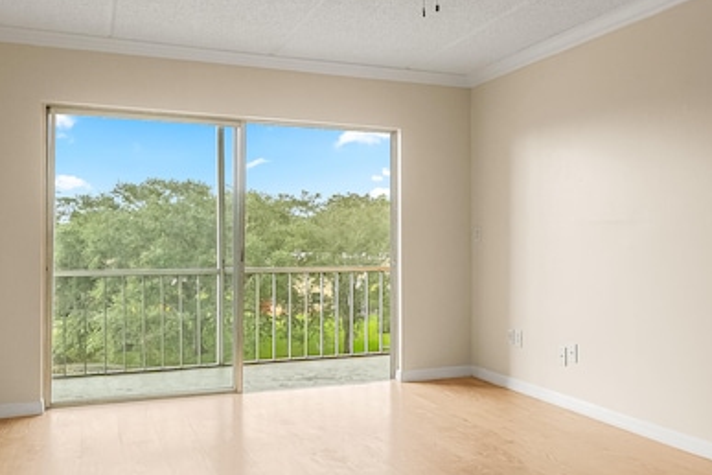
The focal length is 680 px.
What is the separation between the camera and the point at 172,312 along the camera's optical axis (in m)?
5.06

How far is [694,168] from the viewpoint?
11.3ft

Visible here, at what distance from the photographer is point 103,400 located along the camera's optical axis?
16.0ft

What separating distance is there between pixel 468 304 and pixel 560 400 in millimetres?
1318

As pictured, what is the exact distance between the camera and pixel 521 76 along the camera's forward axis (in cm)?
492

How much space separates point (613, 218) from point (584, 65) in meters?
1.02

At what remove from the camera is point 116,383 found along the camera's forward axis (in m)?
5.01

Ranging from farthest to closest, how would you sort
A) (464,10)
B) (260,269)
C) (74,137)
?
(260,269), (74,137), (464,10)

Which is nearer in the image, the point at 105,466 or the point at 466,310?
the point at 105,466

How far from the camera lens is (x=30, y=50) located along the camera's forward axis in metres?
4.60

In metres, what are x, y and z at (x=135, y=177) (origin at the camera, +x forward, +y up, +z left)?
(4.97, 0.42, 1.55)

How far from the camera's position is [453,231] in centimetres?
557

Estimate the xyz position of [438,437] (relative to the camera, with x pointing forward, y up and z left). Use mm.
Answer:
(3845, -1130, -473)

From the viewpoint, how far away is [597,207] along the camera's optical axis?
4.15 meters

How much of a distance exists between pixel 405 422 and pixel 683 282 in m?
1.82

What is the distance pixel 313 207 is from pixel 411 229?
0.87 m

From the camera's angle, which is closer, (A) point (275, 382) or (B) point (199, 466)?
(B) point (199, 466)

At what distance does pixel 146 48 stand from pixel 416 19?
190 centimetres

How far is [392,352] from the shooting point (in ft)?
18.2

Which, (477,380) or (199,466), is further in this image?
(477,380)

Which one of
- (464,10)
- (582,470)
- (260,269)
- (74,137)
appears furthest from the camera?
(260,269)

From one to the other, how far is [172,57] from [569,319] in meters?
3.25

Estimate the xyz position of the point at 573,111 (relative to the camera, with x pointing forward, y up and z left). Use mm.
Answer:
(4372, 825, -1424)
